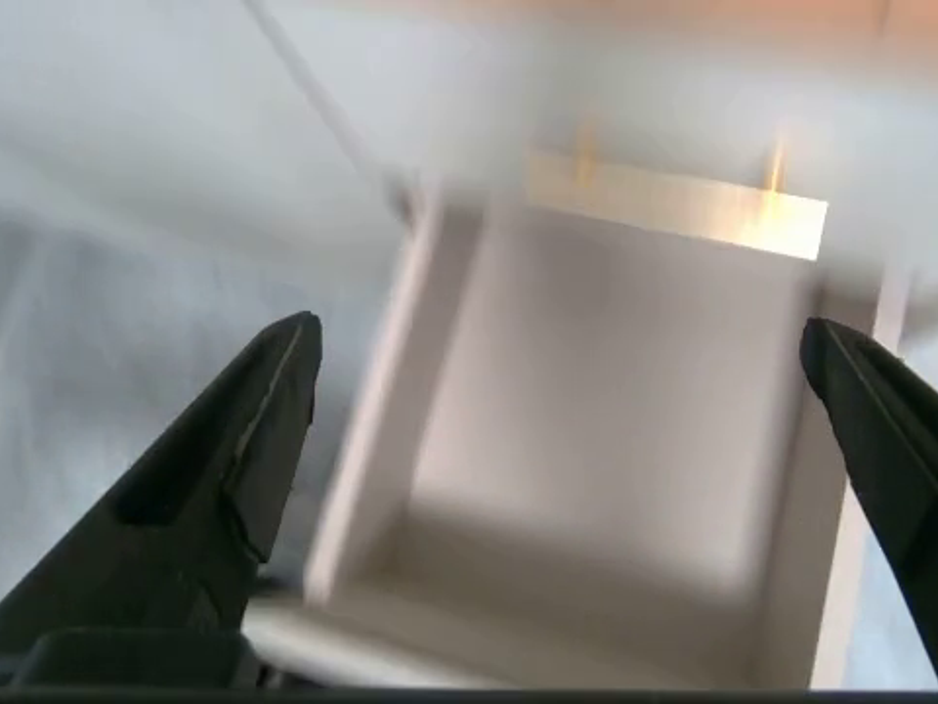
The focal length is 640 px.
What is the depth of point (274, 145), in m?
0.380
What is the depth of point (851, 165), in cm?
26.1
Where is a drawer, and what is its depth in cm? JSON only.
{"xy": [581, 534], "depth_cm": 53.4}
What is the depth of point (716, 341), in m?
0.535
